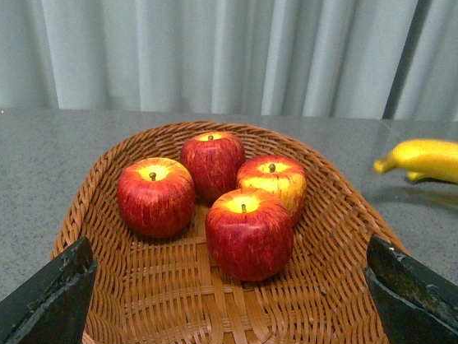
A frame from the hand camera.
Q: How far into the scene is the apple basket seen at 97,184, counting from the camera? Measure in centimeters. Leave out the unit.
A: 29.6
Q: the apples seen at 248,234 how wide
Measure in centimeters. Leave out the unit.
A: 6.7
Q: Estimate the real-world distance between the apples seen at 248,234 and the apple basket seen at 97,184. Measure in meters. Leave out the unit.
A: 0.144
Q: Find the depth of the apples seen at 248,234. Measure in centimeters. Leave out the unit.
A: 23.9
